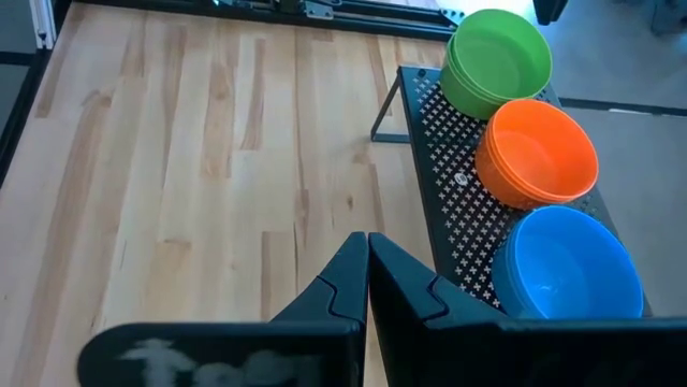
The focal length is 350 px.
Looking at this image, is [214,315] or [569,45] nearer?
[214,315]

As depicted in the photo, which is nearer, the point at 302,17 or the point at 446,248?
the point at 446,248

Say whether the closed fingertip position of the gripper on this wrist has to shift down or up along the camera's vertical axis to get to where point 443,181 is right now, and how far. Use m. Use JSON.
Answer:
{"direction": "up", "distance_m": 0.032}

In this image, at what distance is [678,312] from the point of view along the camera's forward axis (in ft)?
5.413

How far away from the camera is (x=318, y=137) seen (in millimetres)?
561

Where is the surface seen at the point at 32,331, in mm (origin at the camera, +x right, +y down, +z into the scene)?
(-332, 149, 373)

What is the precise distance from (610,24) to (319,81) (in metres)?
3.219

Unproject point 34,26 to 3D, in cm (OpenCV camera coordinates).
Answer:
(-46.2, -25.2, 52.2)

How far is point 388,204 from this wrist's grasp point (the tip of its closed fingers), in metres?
0.427

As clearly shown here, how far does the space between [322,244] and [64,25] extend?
0.544m

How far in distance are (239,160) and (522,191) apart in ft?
1.222

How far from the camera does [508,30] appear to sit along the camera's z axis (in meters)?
0.423

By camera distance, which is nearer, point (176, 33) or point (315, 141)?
point (315, 141)

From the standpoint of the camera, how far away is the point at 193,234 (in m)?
0.453

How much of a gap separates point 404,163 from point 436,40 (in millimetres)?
325

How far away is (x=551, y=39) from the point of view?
8.100 feet

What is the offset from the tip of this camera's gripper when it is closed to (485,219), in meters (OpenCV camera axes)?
(0.144, 0.010, 0.262)

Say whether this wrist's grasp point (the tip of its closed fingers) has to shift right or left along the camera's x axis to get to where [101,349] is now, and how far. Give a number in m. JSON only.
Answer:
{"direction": "left", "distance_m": 0.035}

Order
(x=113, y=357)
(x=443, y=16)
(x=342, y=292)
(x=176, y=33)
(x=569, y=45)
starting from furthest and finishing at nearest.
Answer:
(x=569, y=45) > (x=443, y=16) > (x=176, y=33) > (x=342, y=292) > (x=113, y=357)

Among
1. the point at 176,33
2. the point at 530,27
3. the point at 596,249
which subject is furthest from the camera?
the point at 176,33

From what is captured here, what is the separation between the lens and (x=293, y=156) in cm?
53.6

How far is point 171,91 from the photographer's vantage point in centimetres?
54.2

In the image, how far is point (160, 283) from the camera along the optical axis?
0.420m

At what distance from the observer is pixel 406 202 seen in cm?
54.0

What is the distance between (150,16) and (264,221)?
42.9 cm

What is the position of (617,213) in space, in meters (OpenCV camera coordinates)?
(1.484, 0.107, 1.849)

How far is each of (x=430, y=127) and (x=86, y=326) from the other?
45.1 cm
